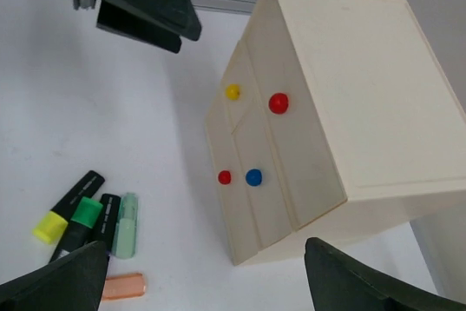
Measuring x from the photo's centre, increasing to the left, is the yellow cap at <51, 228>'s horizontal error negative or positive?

Positive.

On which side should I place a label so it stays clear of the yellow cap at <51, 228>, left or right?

Right.

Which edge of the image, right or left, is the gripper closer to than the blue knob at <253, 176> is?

Left.

